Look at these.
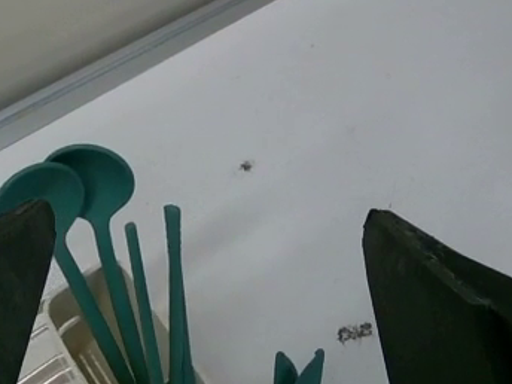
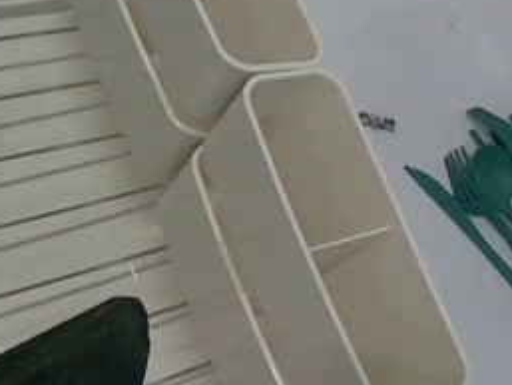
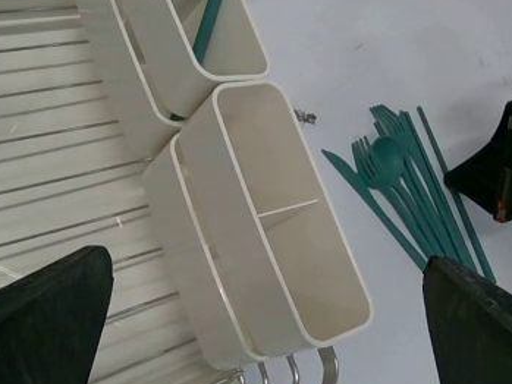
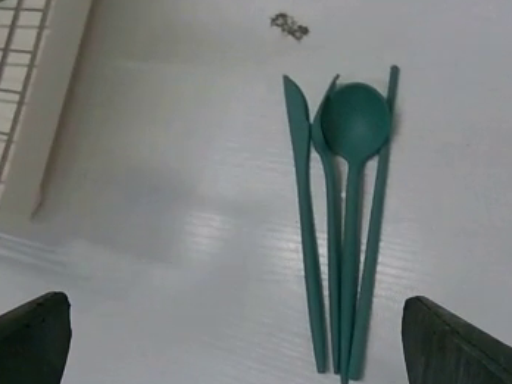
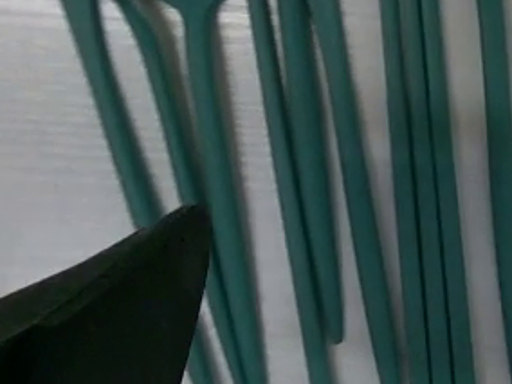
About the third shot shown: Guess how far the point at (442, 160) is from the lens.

About 0.563 m.

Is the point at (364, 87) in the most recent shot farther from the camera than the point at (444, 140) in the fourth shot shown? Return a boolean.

False

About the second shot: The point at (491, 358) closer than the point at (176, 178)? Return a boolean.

False

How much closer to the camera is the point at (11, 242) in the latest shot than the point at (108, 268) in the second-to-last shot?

0.163 m.

